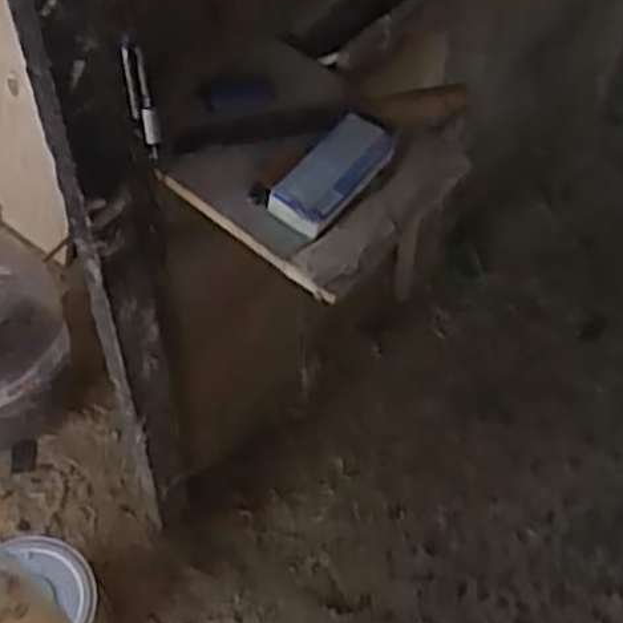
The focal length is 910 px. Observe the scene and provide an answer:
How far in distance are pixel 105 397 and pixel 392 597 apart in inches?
22.44

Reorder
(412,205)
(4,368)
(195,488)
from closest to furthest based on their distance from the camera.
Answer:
1. (412,205)
2. (4,368)
3. (195,488)

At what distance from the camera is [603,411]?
5.760 feet

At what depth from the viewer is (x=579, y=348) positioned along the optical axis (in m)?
1.83

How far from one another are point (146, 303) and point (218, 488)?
560mm

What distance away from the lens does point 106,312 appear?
97.7 cm

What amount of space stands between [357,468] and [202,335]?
0.41 meters

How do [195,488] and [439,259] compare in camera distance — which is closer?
[195,488]

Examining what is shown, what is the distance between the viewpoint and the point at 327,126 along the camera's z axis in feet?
2.92

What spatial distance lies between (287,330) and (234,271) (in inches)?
9.43

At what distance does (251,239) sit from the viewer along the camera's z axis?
83.3 centimetres

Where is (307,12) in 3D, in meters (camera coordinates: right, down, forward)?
(-0.004, -0.320, 0.970)

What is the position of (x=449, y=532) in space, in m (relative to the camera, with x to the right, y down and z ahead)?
(0.229, 0.366, 1.533)

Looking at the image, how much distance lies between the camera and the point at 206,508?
1.46 m

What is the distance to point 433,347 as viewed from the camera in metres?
1.76

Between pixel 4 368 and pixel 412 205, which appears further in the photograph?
pixel 4 368

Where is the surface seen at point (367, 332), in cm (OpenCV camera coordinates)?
(10.7, 4.0, 175.6)

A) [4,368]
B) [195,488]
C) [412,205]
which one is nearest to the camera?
[412,205]

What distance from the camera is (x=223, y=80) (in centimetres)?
91.0

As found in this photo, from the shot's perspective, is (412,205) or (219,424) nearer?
(412,205)

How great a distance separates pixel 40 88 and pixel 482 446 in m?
1.14

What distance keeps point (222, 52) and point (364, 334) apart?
93.1cm

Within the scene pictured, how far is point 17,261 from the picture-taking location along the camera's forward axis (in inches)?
56.01
